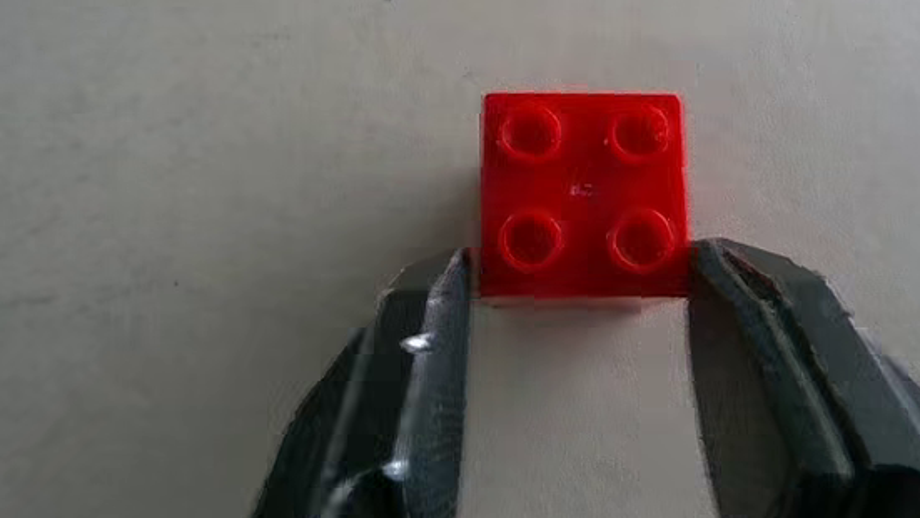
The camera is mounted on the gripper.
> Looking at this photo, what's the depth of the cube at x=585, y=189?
0.097 m.
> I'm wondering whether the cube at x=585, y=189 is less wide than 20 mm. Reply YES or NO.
NO.
